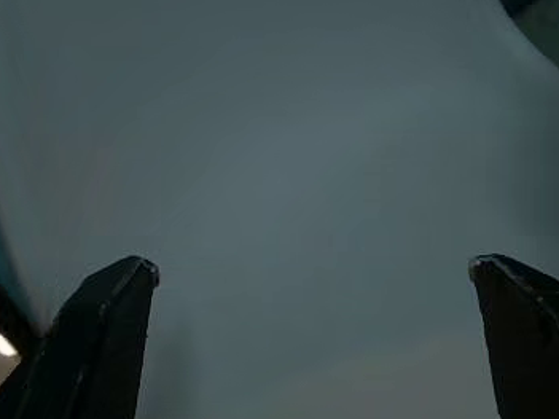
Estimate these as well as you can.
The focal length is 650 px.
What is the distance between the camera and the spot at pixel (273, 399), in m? 0.354
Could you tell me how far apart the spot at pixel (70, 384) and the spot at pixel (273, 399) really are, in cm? 29.0
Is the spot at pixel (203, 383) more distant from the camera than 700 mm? No.
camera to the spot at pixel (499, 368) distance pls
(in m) 0.106
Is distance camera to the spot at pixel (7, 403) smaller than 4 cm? No.
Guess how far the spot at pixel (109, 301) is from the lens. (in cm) 8.8
